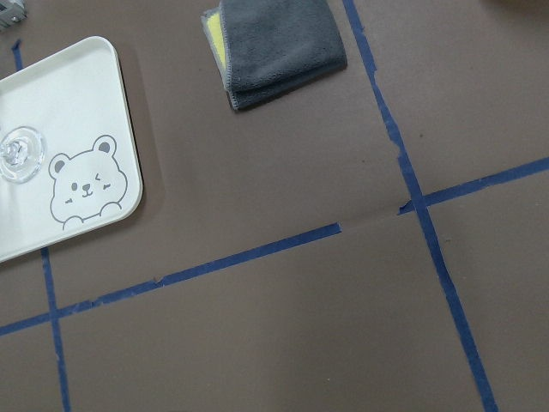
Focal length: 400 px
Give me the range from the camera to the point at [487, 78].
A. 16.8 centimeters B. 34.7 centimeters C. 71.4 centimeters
B. 34.7 centimeters
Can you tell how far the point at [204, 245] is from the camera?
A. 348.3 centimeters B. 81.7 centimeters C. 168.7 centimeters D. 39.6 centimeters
D. 39.6 centimeters
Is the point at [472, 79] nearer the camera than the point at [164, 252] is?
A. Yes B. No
A. Yes
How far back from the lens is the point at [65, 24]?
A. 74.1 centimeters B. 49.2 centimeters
B. 49.2 centimeters
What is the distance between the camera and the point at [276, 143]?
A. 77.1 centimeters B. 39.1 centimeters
B. 39.1 centimeters
